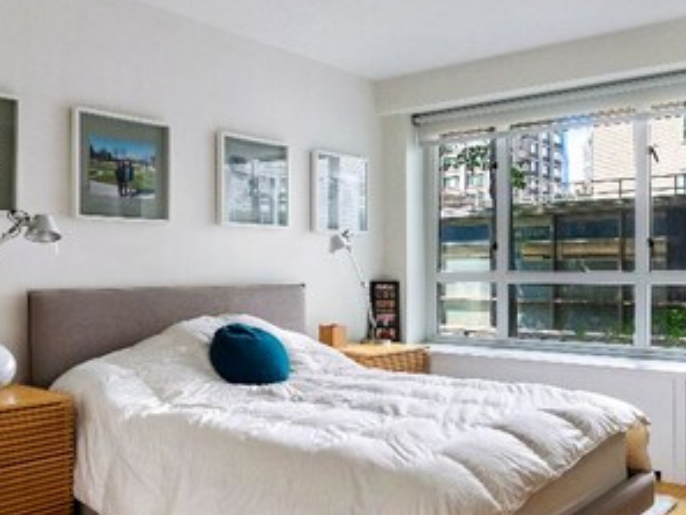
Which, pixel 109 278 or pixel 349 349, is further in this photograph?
pixel 349 349

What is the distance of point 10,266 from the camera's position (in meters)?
3.30

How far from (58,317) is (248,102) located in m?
1.74

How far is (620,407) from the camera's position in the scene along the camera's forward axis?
9.33ft

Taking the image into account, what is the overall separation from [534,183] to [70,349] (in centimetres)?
310

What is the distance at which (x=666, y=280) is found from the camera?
4.14m

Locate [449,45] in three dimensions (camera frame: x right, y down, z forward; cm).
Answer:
(68, -132, 442)

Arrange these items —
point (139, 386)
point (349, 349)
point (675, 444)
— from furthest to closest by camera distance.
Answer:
1. point (349, 349)
2. point (675, 444)
3. point (139, 386)

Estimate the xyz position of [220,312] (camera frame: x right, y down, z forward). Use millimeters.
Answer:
(-669, 312, 3992)

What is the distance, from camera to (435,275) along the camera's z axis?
5296 mm

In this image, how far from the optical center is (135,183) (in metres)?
3.76

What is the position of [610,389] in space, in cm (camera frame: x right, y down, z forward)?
(152, 75, 388)

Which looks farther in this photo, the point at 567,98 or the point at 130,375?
the point at 567,98

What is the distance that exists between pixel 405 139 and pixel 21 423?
3.32m

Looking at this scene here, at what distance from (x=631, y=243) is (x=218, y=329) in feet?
8.45

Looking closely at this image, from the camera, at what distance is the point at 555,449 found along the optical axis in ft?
7.62

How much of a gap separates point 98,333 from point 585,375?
2.65m

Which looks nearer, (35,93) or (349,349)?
(35,93)

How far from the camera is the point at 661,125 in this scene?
4193 mm

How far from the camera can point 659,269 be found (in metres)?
4.19

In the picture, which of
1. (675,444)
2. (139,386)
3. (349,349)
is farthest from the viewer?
(349,349)

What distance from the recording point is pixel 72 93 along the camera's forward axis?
3.55m

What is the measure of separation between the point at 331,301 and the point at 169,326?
55.4 inches
